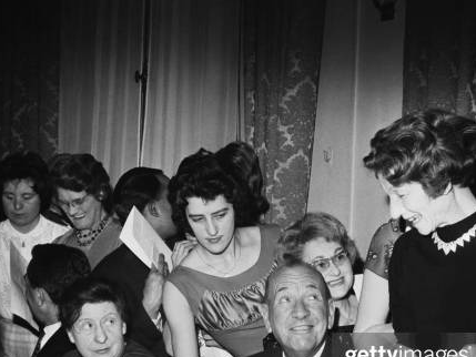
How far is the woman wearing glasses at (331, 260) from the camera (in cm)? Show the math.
Edge pixels: (285, 229), (356, 320)
Real span ~ 38.6 cm
Apparent span = sqrt((356 - 285)**2 + (320 - 229)**2) = 115 px
Focal length ~ 900 px
Distance = focal length * real span / apparent span = 900 * 38.6 / 115 = 302.1 cm
